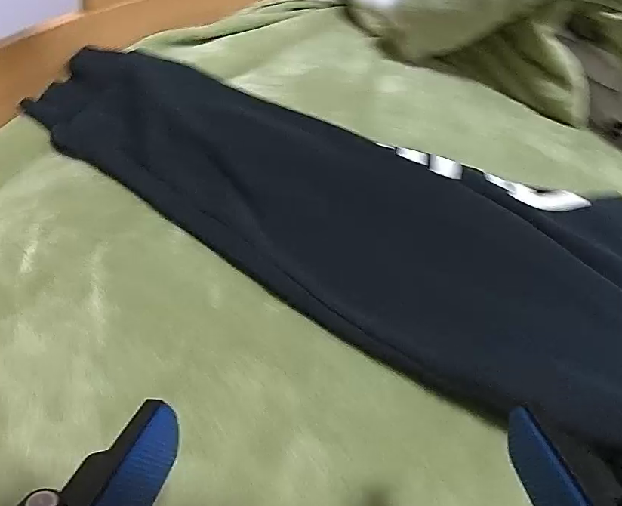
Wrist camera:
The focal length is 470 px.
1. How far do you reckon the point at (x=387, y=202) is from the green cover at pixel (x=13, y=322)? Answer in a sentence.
Measured in 3D, the distance from the point at (x=387, y=202) to the green cover at pixel (x=13, y=322) is 221 mm.
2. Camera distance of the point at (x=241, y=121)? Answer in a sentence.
The estimated depth of the point at (x=241, y=121) from the camera is 320 mm.
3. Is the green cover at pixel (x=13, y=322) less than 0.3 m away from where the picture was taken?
yes
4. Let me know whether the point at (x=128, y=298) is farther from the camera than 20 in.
no
